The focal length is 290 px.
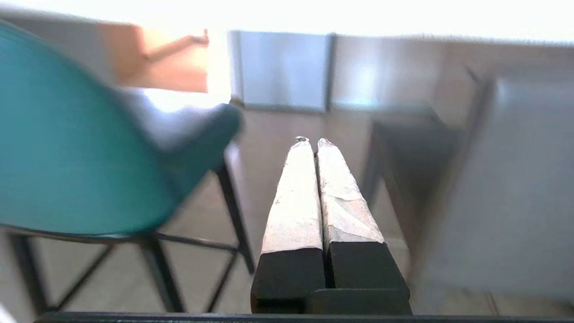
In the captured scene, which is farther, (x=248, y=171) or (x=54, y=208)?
(x=248, y=171)

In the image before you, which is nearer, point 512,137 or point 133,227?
point 512,137

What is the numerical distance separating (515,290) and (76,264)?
3.631 ft

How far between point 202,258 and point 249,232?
21.2cm

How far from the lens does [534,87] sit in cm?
23.7

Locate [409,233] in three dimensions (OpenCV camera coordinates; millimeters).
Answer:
(173, 98, 416)

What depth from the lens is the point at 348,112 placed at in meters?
2.213

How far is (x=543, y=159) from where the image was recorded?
0.858 feet

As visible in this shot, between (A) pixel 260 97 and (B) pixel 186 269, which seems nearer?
(B) pixel 186 269

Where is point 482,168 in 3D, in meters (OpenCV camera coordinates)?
(0.185, 0.003, 0.276)

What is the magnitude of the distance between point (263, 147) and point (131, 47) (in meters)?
1.941

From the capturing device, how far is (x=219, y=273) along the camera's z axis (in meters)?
1.012

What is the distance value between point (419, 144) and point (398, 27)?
1.281 ft

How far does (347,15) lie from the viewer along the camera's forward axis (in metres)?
0.261

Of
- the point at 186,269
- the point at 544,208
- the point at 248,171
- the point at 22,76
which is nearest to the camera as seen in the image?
the point at 22,76

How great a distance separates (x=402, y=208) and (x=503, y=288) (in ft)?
0.513

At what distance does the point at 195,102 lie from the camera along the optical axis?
2.067ft

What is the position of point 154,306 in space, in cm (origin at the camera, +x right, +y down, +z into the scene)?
(-42.0, 44.1, 90.1)

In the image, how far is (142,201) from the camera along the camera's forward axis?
391 mm

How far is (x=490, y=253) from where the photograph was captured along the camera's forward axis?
329 millimetres

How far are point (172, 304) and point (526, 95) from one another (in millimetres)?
602

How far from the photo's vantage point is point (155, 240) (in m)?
0.482

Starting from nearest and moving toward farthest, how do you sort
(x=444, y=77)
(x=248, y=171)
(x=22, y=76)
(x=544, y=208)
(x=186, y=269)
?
(x=22, y=76) → (x=544, y=208) → (x=186, y=269) → (x=248, y=171) → (x=444, y=77)
